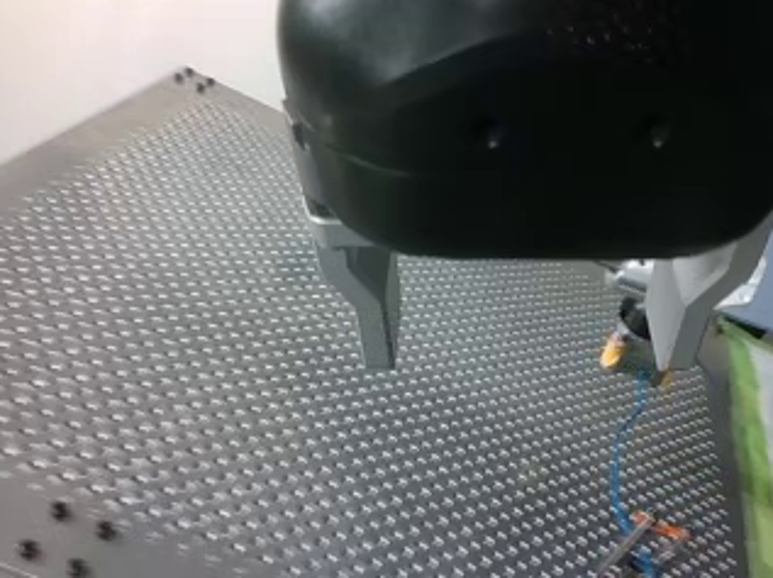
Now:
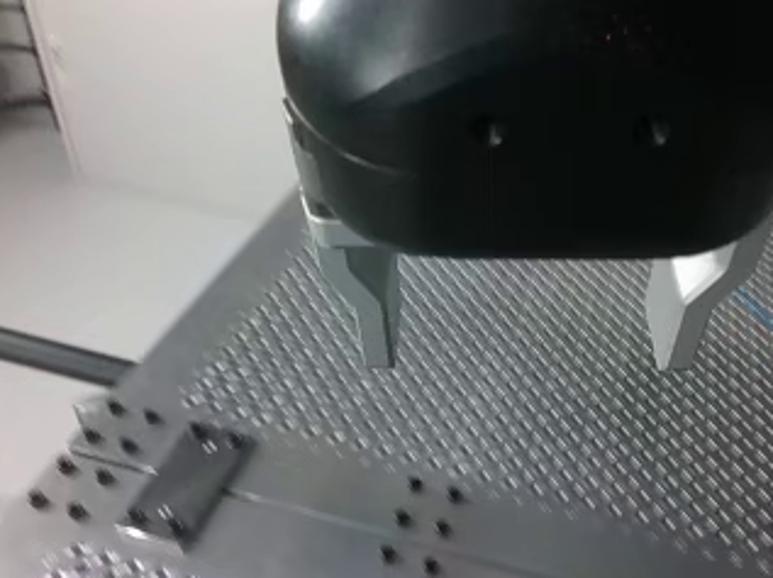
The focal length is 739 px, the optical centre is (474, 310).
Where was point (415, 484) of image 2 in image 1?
[55, 506]
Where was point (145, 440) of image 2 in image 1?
out of view
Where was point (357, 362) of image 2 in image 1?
[35, 355]
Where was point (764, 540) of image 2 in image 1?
out of view
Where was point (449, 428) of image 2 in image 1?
[124, 448]
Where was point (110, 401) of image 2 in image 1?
out of view
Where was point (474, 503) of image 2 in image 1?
[121, 538]
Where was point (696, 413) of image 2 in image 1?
[409, 474]
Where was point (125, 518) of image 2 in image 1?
out of view
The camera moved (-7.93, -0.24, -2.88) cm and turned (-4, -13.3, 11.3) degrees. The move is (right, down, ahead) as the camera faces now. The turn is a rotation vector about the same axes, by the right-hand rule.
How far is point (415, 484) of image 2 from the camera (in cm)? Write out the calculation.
Match in image 1: (55, 506)
Lens distortion: small
With the camera's turn undone = (55, 506) rotated by (4, 13.3, -11.3) degrees = (298, 491)
Parallax in x = 298 - 415 = -117 px
Pixels from centre = 298 - 474 = -176 px
Depth = (focal length · move right - pixels from centre · move ahead) / parallax = (739 · (-7.93) - (-176) · (-2.88)) / (-117) = (-5860.27 - 506.88) / (-117) = -6367.15 / (-117) = 54.4 cm
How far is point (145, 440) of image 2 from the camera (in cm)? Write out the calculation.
Match in image 1: out of view, so can't triangulate
Depth ≈ 55.6 cm
